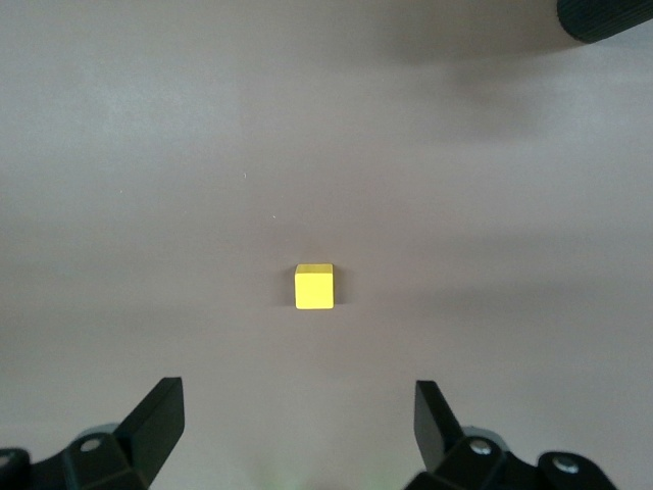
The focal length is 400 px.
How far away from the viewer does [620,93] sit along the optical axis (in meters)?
0.503

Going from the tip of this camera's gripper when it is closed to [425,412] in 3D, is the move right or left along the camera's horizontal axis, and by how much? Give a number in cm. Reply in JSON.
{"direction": "right", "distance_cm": 4.3}

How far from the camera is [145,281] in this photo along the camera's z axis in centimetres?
57.1

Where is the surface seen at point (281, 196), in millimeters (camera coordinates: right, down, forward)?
(-65, -68, 541)

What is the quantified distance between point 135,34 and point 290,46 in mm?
198

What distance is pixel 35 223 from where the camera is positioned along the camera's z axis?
55.4 cm

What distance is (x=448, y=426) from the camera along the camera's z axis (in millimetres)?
116

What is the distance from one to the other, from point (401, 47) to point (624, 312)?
0.492 m

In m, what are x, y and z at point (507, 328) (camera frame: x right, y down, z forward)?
(0.263, 0.120, 0.578)

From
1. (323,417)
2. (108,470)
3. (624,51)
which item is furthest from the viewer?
(323,417)

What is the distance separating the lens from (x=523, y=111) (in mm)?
510

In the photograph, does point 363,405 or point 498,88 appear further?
point 363,405

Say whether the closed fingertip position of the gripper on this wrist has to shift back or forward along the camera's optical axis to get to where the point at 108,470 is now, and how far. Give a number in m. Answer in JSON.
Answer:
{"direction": "back", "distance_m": 0.067}

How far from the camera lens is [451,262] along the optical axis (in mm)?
557

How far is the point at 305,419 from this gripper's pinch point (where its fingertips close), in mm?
503

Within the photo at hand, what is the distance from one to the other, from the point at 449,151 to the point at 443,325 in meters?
0.248

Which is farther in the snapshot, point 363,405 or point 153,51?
point 363,405

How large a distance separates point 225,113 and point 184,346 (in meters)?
0.345

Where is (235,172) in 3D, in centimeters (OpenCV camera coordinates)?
(-12.7, -10.1, 53.4)

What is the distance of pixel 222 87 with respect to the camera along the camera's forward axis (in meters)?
0.510

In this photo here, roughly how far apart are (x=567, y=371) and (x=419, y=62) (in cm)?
49.7

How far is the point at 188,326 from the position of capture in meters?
0.587

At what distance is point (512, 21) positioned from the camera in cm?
48.6

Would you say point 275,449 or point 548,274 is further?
point 275,449

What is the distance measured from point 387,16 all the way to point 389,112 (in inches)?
4.52

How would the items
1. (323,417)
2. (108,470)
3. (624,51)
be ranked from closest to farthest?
(108,470) < (624,51) < (323,417)

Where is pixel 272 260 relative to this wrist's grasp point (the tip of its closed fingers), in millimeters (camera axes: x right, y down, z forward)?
(-69, -40, 398)
